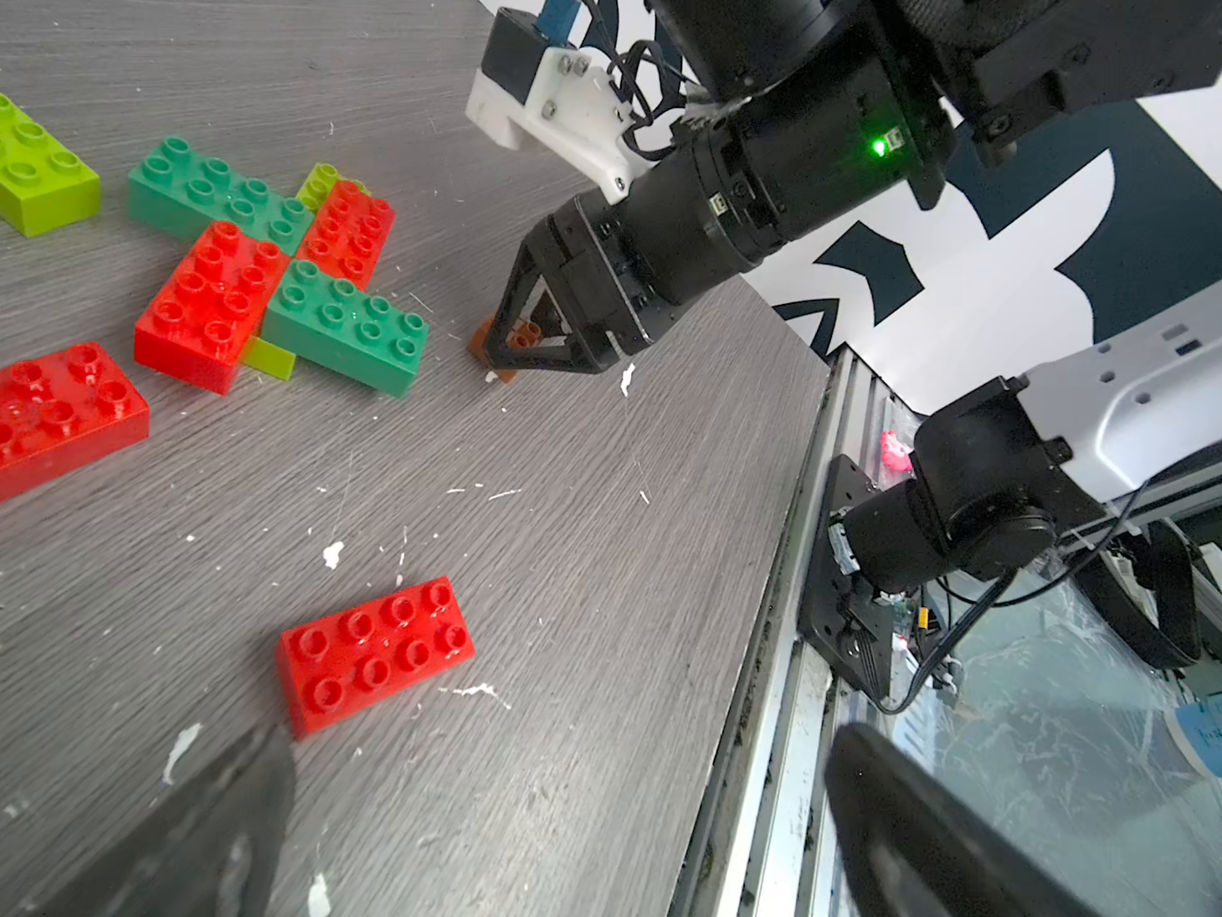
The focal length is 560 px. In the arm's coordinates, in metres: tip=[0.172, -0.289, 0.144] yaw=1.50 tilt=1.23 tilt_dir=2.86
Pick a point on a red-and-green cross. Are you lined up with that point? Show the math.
Red-and-green cross: pixel (269, 272)
Going straight down, the gripper lands at: (345, 849)
Error right in the image ≈ -0.085 m
Error up in the image ≈ 0.180 m
Image right, in the arm's axes = (cos(yaw), sin(yaw)) = (cos(1.50), sin(1.50)) = (0.071, 0.997)
Image up, in the arm's axes = (-sin(yaw), cos(yaw)) = (-0.997, 0.071)
Move = error right * image right + error up * image up = -0.085 * (0.071, 0.997) + 0.180 * (-0.997, 0.071) = (-0.185, -0.072) m
Target = tip + move = (0.172, -0.289) + (-0.185, -0.072) = (-0.013, -0.361) m
Distance to move = sqrt((-0.185)^2 + (-0.072)^2) = 0.199 m
Lined up (within 0.02 m)? 0.199 >= 0.02, so no
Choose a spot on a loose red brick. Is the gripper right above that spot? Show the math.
Loose red brick: pixel (375, 650)
Going straight down, the gripper lands at: (345, 849)
Error right in the image ≈ -0.007 m (as if seen from straight overhead; perspective puts the point's pixel right of the landing spot)
Error up in the image ≈ 0.053 m
Image right, in the arm's axes = (cos(yaw), sin(yaw)) = (cos(1.50), sin(1.50)) = (0.071, 0.997)
Image up, in the arm's axes = (-sin(yaw), cos(yaw)) = (-0.997, 0.071)
Move = error right * image right + error up * image up = -0.007 * (0.071, 0.997) + 0.053 * (-0.997, 0.071) = (-0.053, -0.003) m
Target = tip + move = (0.172, -0.289) + (-0.053, -0.003) = (0.119, -0.292) m
Distance to move = sqrt((-0.053)^2 + (-0.003)^2) = 0.053 m
Lined up (within 0.02 m)? 0.053 >= 0.02, so no
